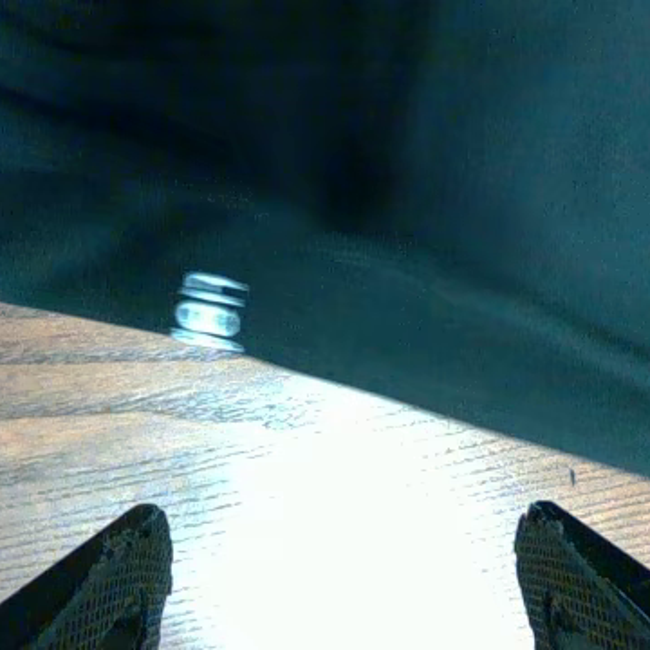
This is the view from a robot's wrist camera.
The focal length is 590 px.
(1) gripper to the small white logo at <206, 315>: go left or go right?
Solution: left
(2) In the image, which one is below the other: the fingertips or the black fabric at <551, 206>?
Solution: the fingertips
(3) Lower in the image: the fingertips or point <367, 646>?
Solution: point <367, 646>
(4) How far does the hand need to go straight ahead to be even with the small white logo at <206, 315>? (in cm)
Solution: 7.8
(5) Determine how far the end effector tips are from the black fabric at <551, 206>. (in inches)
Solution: 4.7
